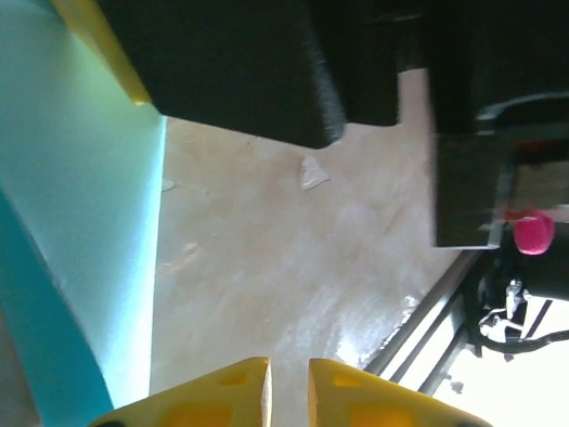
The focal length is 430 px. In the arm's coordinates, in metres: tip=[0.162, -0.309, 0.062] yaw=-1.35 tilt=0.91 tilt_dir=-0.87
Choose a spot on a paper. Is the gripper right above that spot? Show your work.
Paper: pixel (55, 231)
Going straight down, the gripper lands at: (170, 331)
Error right in the image: about -0.031 m
Error up in the image: about 0.032 m
Image right, in the arm's axes = (cos(yaw), sin(yaw)) = (cos(-1.35), sin(-1.35)) = (0.219, -0.976)
Image up, in the arm's axes = (-sin(yaw), cos(yaw)) = (0.976, 0.219)
Move = error right * image right + error up * image up = -0.031 * (0.219, -0.976) + 0.032 * (0.976, 0.219) = (0.024, 0.037) m
Target = tip + move = (0.162, -0.309) + (0.024, 0.037) = (0.186, -0.272) m
Distance to move = sqrt(0.024^2 + 0.037^2) = 0.044 m
Lined up (within 0.02 m)? 0.044 >= 0.02, so no
